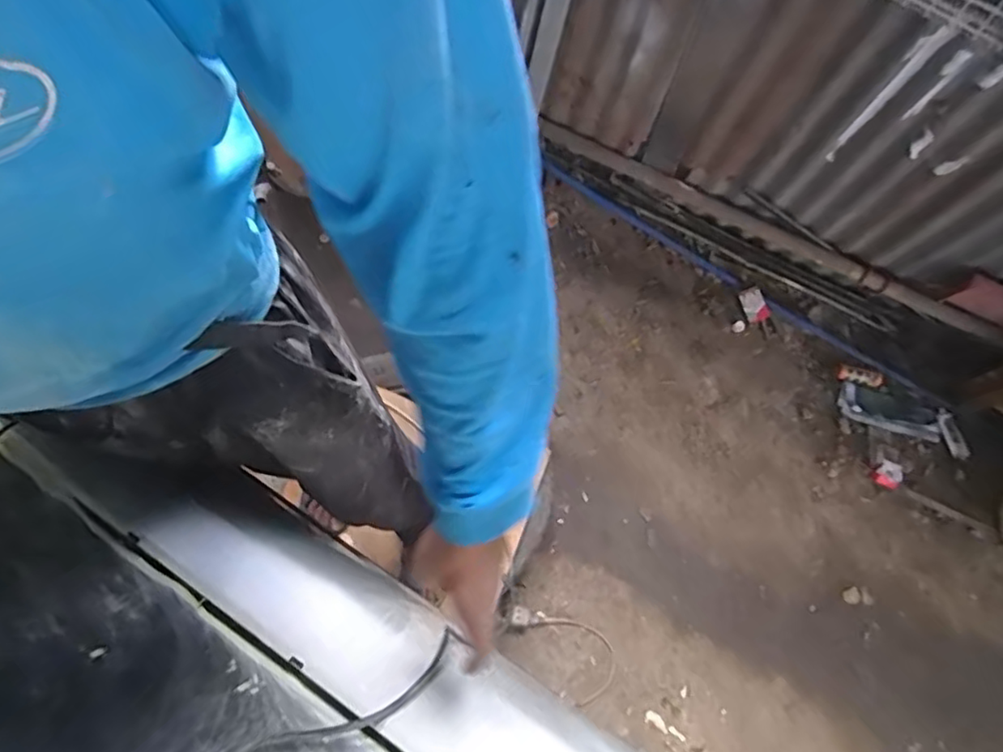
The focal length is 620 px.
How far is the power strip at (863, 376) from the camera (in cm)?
167.5
